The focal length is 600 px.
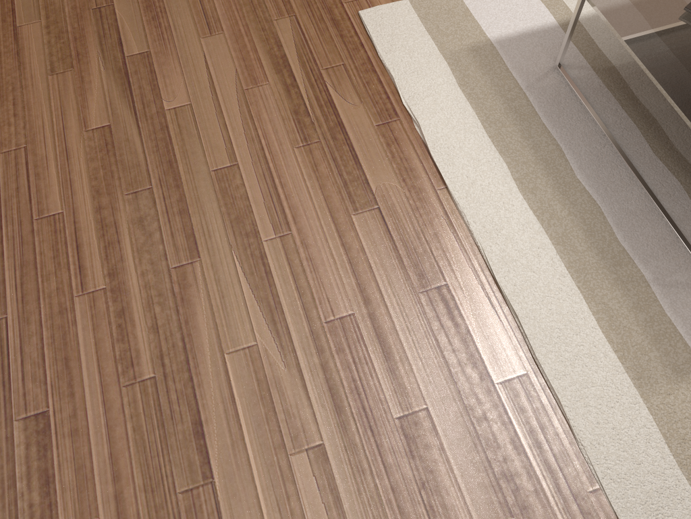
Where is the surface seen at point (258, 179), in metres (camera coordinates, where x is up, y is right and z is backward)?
(0.23, -0.26, -1.75)

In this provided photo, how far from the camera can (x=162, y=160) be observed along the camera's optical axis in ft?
5.89

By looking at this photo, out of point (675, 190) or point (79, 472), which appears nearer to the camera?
point (79, 472)

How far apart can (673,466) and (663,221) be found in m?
0.65

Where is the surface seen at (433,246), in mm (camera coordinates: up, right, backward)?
(34, 239, -1622)

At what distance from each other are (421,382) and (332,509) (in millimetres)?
353

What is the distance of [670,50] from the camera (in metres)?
1.58

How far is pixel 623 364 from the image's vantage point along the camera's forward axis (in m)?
1.44

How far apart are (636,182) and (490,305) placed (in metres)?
0.59

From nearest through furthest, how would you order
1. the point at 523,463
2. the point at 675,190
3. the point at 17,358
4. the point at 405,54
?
1. the point at 523,463
2. the point at 17,358
3. the point at 675,190
4. the point at 405,54

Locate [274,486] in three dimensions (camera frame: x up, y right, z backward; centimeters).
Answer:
(-51, -16, -133)

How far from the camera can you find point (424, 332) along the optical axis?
59.1 inches

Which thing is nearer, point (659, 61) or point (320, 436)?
point (320, 436)

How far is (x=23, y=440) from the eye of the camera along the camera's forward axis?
1.40 meters

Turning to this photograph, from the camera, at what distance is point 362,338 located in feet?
4.92

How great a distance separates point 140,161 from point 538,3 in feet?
4.72

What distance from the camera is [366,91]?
191cm

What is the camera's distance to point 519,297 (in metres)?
1.53

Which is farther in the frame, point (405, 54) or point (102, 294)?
point (405, 54)

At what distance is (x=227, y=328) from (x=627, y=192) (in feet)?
3.81

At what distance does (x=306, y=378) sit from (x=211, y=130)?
854 millimetres

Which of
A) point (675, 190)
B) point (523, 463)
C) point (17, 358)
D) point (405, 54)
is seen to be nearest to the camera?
point (523, 463)

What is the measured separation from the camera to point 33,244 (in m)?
1.66
